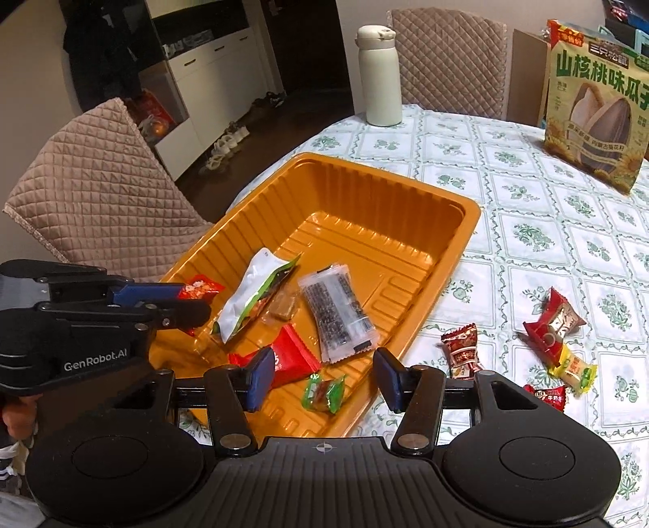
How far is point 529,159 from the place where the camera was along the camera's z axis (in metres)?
0.37

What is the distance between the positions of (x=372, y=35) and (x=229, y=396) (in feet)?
1.67

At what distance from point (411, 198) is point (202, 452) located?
0.27 metres

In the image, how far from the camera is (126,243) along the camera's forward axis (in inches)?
27.77

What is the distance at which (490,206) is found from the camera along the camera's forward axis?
326mm

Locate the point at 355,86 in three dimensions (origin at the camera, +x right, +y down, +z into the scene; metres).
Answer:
(0.148, -0.911, 1.206)

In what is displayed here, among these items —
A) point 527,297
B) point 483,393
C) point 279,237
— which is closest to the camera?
point 483,393

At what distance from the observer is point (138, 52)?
1.31m

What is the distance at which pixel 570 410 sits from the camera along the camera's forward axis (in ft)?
0.57

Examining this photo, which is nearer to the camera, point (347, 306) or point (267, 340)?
point (347, 306)

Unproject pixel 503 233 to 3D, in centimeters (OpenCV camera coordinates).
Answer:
(20.3, -5.4, 29.8)

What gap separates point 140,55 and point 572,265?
2.39 meters

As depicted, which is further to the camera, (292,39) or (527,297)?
(292,39)

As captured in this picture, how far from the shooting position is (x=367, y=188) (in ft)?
0.99

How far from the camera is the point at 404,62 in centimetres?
85.2

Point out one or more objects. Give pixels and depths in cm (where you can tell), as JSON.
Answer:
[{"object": "green candy", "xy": [323, 393], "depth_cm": 22.1}, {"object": "red packet", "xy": [292, 358], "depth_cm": 23.6}, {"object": "orange tray", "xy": [390, 175], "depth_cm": 28.1}, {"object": "white-green packet", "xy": [252, 297], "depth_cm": 27.1}, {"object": "clear dark packet", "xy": [337, 313]}]

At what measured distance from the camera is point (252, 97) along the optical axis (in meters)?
2.39

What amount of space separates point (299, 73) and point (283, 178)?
9.709 feet
